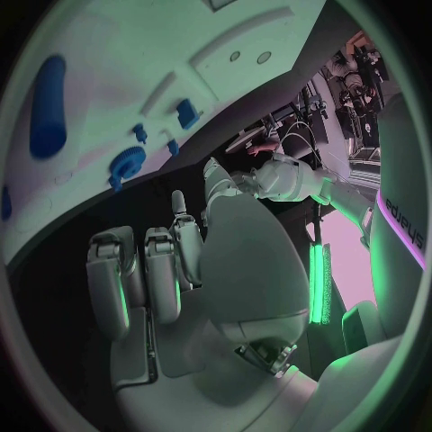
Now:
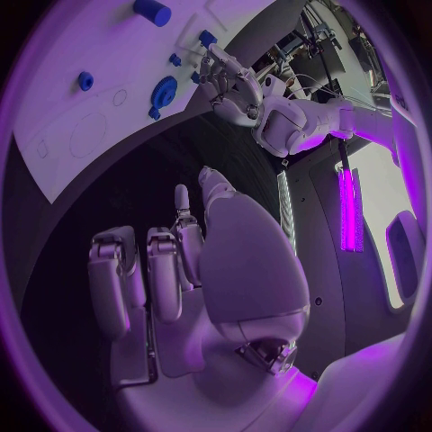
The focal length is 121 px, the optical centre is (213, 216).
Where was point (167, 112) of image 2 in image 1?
[136, 174]
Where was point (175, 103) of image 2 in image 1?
[147, 165]
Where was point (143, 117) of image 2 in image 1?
[102, 183]
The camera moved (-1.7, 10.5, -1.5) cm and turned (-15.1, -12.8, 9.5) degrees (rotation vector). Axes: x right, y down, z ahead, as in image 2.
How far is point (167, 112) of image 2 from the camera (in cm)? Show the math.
In image 1: (136, 174)
Lens distortion: too large to triangulate
Depth ≈ 26.5 cm
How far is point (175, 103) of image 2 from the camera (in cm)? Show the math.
In image 1: (147, 165)
Lens distortion: too large to triangulate
Depth ≈ 25.9 cm
